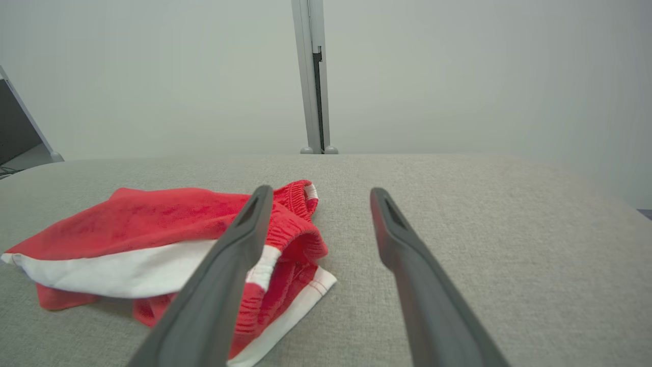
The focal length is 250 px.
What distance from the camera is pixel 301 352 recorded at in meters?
0.160

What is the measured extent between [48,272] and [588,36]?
0.900 m

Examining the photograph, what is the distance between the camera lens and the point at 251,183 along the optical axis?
0.339 m

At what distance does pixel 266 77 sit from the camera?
0.631 metres

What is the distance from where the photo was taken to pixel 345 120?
666mm

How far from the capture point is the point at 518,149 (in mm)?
626

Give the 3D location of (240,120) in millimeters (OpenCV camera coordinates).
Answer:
(-235, -168, 697)

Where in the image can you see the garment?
[153, 229]

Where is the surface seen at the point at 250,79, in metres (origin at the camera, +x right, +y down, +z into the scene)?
(-0.188, -0.260, 0.638)

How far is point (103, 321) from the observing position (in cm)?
18.2

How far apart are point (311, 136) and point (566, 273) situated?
0.593 meters

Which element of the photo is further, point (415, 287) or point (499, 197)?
point (499, 197)

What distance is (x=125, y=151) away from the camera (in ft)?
2.646

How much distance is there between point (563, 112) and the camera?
56.7 centimetres

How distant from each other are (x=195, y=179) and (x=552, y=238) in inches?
16.82

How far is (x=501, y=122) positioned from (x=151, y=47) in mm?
903

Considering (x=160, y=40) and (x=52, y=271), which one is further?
(x=160, y=40)

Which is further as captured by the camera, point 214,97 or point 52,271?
point 214,97
